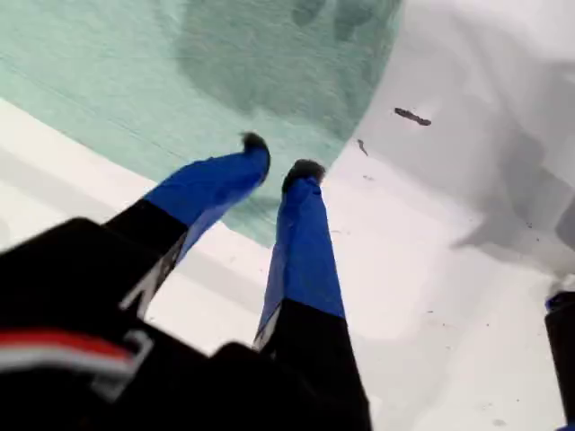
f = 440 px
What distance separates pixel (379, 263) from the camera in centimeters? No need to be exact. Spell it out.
twenty-six centimetres
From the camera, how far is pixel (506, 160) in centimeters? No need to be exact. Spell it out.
twenty centimetres
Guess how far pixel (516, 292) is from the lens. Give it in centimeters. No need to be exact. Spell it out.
twenty-four centimetres
